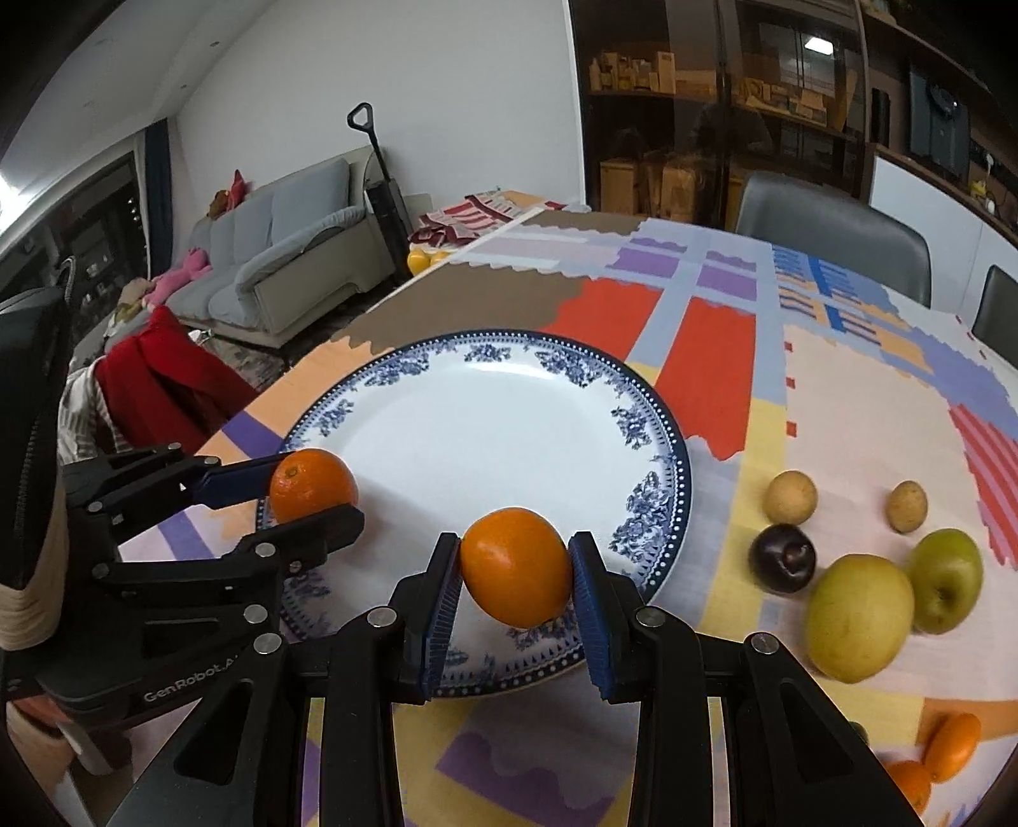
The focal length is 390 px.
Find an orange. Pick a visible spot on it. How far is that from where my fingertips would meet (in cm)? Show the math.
Where the fingertips would meet: pixel (518, 546), depth ~ 12.9 cm
Orange: pixel (516, 567), depth ~ 10.2 cm
Ahead = object depth - fingertip depth = 10.2 - 12.9 = -2.7 cm
Right of the fingertips ~ -0.1 cm
Down from the fingertips ~ -0.2 cm
Total distance = sqrt(ahead**2 + right**2 + down**2) = sqrt((-2.7)**2 + (-0.1)**2 + (-0.2)**2) = 2.7 cm
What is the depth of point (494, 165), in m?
1.38
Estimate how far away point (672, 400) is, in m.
0.22
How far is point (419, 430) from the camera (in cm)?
21.4
